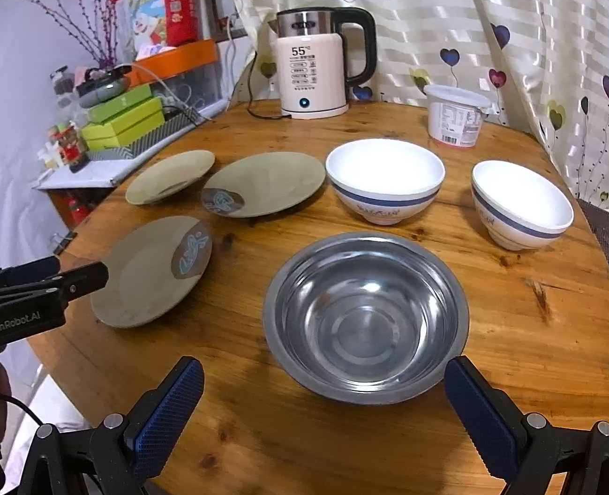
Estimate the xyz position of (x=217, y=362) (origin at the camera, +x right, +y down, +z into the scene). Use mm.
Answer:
(-65, 83, 193)

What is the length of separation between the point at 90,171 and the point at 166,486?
753 millimetres

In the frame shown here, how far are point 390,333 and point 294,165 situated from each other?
25.0cm

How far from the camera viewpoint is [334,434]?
0.15m

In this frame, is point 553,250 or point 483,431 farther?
point 553,250

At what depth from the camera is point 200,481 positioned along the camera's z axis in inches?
5.04

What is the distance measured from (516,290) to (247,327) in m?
0.23

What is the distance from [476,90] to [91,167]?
1.00 m

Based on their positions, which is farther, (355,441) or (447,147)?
(447,147)

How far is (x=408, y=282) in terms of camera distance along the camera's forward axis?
0.20 m

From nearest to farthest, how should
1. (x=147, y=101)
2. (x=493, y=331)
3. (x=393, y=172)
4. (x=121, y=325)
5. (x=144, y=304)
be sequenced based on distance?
(x=493, y=331) → (x=121, y=325) → (x=144, y=304) → (x=393, y=172) → (x=147, y=101)

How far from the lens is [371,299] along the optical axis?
0.687 ft

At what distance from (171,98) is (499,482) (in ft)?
3.04

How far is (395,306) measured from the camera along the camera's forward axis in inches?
7.98

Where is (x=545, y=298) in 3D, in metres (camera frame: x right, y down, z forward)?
(0.217, 0.040, 0.190)

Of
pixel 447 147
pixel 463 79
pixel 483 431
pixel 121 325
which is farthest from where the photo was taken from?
pixel 463 79

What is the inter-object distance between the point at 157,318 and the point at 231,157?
0.30 meters

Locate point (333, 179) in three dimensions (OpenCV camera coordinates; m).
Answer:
(0.025, -0.060, 0.245)

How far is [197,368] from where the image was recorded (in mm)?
97

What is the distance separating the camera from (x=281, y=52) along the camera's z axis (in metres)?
0.47

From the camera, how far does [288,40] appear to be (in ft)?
1.46

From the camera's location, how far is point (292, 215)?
30.8cm

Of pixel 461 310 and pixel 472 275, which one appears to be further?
pixel 472 275
